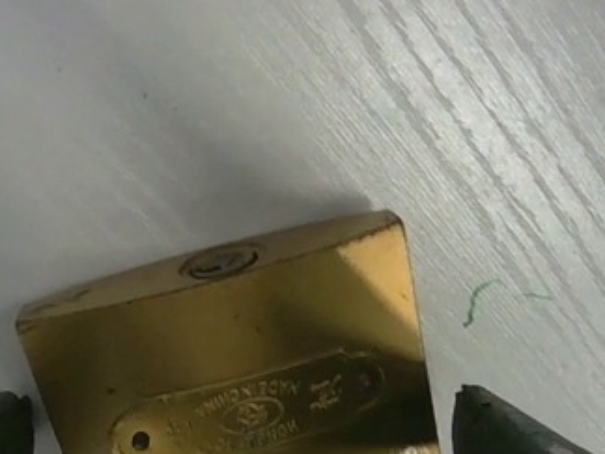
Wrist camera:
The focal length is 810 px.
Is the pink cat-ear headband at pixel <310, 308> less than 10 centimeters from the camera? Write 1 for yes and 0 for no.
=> no pink cat-ear headband in view
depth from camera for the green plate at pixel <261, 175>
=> not visible
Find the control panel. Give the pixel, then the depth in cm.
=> no control panel visible
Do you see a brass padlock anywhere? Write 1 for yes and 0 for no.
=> 1
